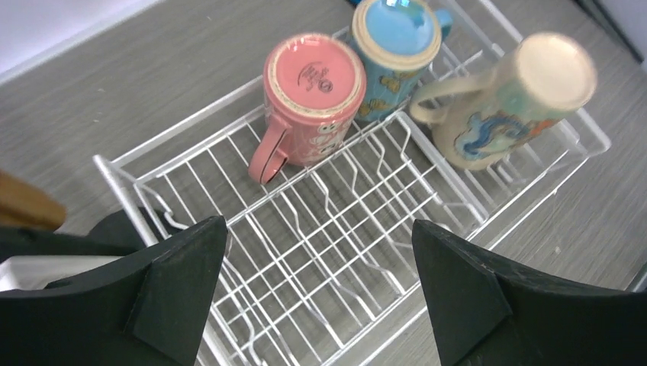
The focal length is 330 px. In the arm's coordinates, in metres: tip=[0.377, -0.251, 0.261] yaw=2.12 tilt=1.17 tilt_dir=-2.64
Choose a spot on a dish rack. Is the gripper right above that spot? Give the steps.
Dish rack: pixel (317, 297)
Where the gripper would land: (295, 260)
Offset right in the image ≈ 0.026 m
Offset up in the image ≈ -0.040 m
Image right, in the arm's axes = (cos(yaw), sin(yaw)) = (cos(2.12), sin(2.12)) = (-0.522, 0.853)
Image up, in the arm's axes = (-sin(yaw), cos(yaw)) = (-0.853, -0.522)
Move = offset right × image right + offset up × image up = 0.026 × (-0.522, 0.853) + (-0.040) × (-0.853, -0.522) = (0.021, 0.043) m
Target = tip + move = (0.377, -0.251) + (0.021, 0.043) = (0.398, -0.208) m
Length of the move = √(0.021² + 0.043²) = 0.048 m
Lined up (within 0.02 m)? 0.048 ≥ 0.02, so no
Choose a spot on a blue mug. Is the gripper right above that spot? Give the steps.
Blue mug: pixel (398, 32)
Where the gripper would land: (295, 260)
Offset right in the image ≈ 0.079 m
Offset up in the image ≈ 0.187 m
Image right, in the arm's axes = (cos(yaw), sin(yaw)) = (cos(2.12), sin(2.12)) = (-0.522, 0.853)
Image up, in the arm's axes = (-sin(yaw), cos(yaw)) = (-0.853, -0.522)
Move = offset right × image right + offset up × image up = 0.079 × (-0.522, 0.853) + 0.187 × (-0.853, -0.522) = (-0.201, -0.030) m
Target = tip + move = (0.377, -0.251) + (-0.201, -0.030) = (0.176, -0.281) m
Length of the move = √((-0.201)² + (-0.030)²) = 0.203 m
Lined up (within 0.02 m)? 0.203 ≥ 0.02, so no
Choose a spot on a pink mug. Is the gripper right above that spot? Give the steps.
Pink mug: pixel (313, 72)
Where the gripper would land: (295, 260)
Offset right in the image ≈ 0.005 m
Offset up in the image ≈ 0.141 m
Image right, in the arm's axes = (cos(yaw), sin(yaw)) = (cos(2.12), sin(2.12)) = (-0.522, 0.853)
Image up, in the arm's axes = (-sin(yaw), cos(yaw)) = (-0.853, -0.522)
Move = offset right × image right + offset up × image up = 0.005 × (-0.522, 0.853) + 0.141 × (-0.853, -0.522) = (-0.123, -0.069) m
Target = tip + move = (0.377, -0.251) + (-0.123, -0.069) = (0.254, -0.320) m
Length of the move = √((-0.123)² + (-0.069)²) = 0.141 m
Lined up (within 0.02 m)? 0.141 ≥ 0.02, so no
